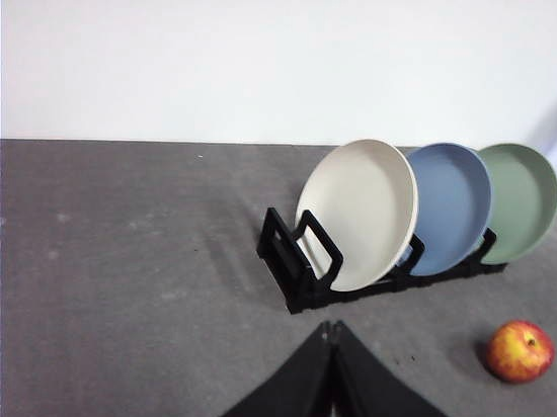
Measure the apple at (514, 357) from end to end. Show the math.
True span ~ 8.1 cm
Endpoints: (498, 377), (540, 327)
Span in pixels = sqrt((540 - 498)**2 + (377 - 327)**2) = 65 px
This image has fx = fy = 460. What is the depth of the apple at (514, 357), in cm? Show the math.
Depth = focal length * true span / span in pixels = 460 * 8.1 / 65 = 57.3 cm
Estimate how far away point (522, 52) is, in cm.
105.6
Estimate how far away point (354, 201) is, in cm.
62.6
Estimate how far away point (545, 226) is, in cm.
68.1
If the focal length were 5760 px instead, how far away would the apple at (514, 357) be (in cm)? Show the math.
Depth = focal length * true span / span in pixels = 5760 * 8.1 / 65 = 717.8 cm
